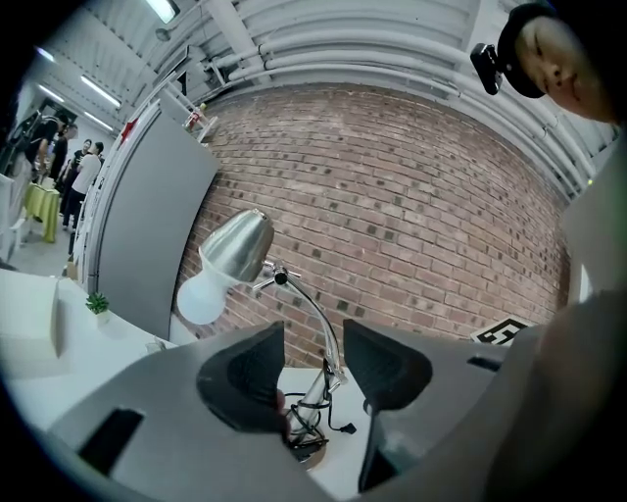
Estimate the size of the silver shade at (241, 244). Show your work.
Physical span ~ 5.9 cm
Opposite edges: (220, 271), (266, 215)
Span in pixels = sqrt((266 - 220)**2 + (271 - 215)**2) = 72 px
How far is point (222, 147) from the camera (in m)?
0.937
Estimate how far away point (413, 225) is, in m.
0.586
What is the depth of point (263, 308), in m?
0.675
